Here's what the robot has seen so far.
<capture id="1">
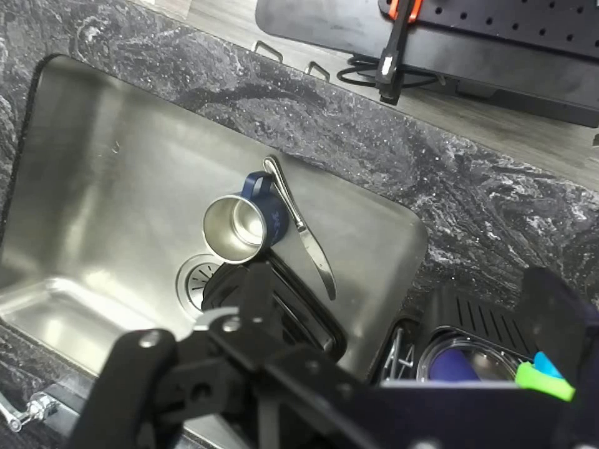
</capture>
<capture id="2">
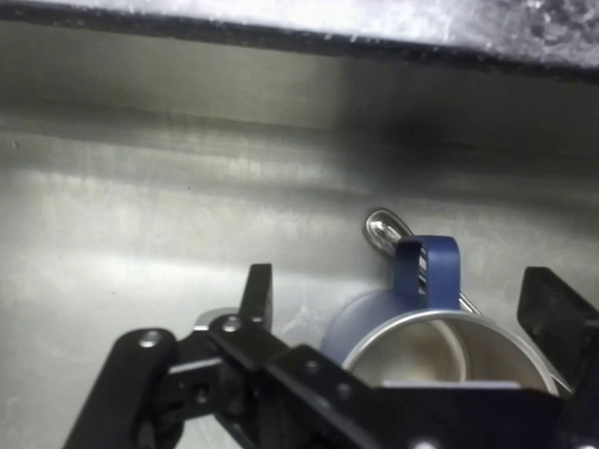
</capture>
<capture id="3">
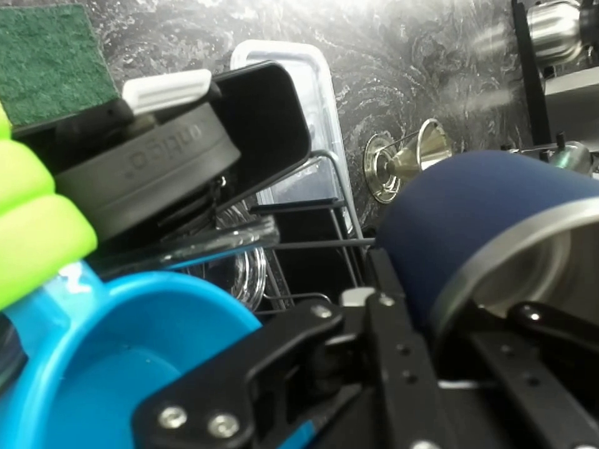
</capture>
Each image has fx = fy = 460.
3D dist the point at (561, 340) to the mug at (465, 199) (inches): 1.9
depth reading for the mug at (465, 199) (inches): 5.4
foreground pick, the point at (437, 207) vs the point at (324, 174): point at (437, 207)
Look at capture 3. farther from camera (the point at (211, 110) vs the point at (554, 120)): point at (554, 120)
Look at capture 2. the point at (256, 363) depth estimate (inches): 3.8
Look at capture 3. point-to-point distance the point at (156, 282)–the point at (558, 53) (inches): 56.5
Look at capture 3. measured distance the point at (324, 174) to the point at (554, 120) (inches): 43.1
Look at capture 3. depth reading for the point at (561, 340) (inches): 4.3
